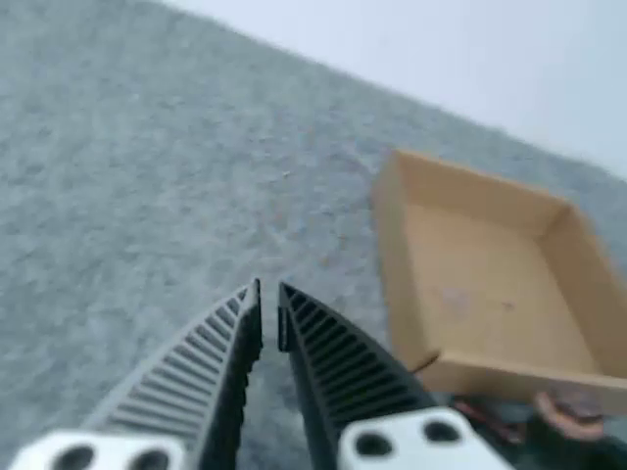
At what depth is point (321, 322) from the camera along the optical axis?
0.107 m

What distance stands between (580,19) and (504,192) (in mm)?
195

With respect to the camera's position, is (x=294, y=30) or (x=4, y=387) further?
(x=294, y=30)

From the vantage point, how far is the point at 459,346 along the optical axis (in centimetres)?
26.3

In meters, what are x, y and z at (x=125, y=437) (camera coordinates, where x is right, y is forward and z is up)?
(-0.029, 0.070, -0.031)

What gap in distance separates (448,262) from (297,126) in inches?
5.69

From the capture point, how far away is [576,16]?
15.18 inches

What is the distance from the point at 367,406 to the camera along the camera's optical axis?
8.2 cm

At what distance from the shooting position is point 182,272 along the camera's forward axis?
0.711ft

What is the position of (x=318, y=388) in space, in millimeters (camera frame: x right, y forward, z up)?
(1, 89, -30)

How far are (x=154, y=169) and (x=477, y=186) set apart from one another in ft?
0.725

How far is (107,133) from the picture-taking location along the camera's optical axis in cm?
25.7

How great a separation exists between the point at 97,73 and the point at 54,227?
0.411 ft

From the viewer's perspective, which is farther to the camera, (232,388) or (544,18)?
(544,18)

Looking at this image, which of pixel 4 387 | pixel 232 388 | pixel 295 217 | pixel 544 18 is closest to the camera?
pixel 232 388

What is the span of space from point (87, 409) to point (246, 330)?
103 millimetres

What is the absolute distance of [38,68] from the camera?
0.273 meters

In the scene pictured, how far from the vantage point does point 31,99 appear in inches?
10.08

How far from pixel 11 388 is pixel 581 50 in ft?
1.614

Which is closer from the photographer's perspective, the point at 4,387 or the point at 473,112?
the point at 4,387

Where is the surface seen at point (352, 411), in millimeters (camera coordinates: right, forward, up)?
(7, 82, -32)

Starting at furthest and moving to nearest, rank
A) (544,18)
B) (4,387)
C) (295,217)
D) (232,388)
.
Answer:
(544,18)
(295,217)
(4,387)
(232,388)

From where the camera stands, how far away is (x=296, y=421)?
189 millimetres
